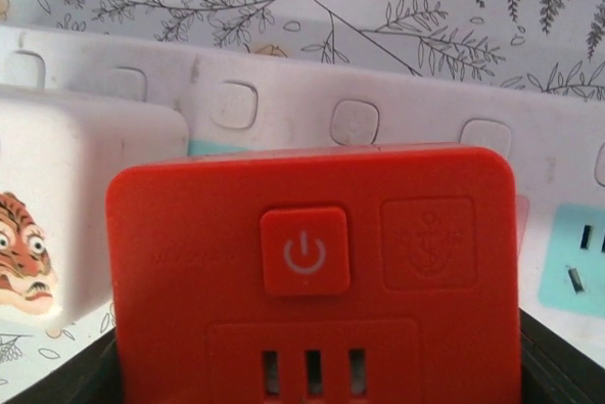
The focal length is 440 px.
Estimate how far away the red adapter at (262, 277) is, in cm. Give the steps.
True size ≈ 6.2 cm
Opposite edges: (112, 277), (516, 277)
Apparent size = 516 − 112 = 404 px
Depth = focal length × true size / apparent size = 440 × 6.2 / 404 = 6.8 cm
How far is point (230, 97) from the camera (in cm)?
15.1
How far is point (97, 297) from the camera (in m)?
0.11
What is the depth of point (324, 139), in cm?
14.7
